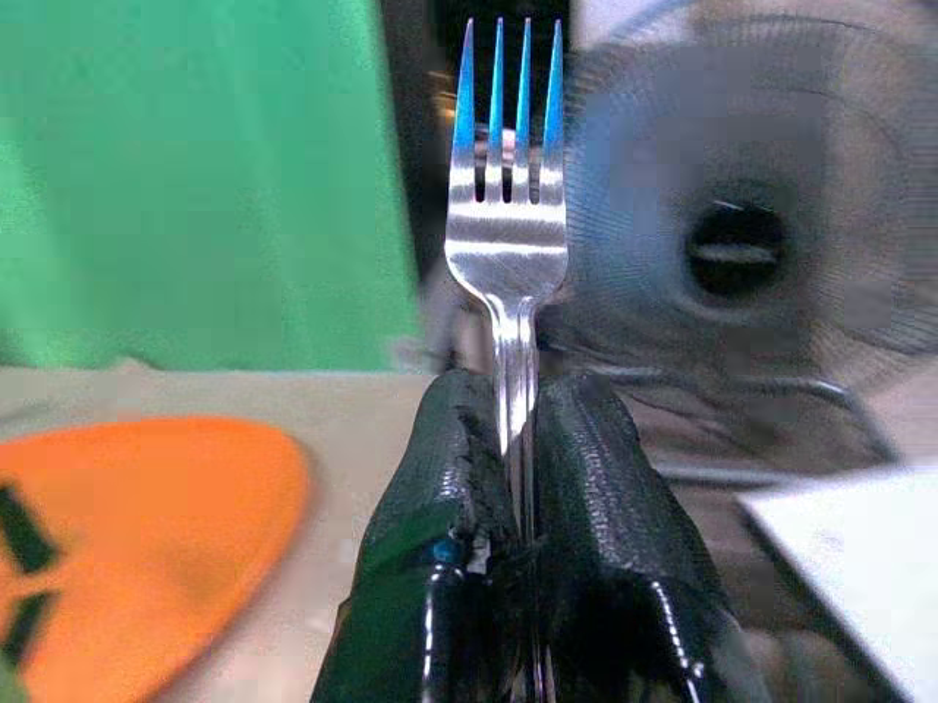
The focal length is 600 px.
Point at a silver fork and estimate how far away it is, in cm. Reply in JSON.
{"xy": [506, 248], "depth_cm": 11.3}
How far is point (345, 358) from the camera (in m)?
0.40
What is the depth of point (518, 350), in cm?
10.1
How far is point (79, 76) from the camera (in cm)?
33.6
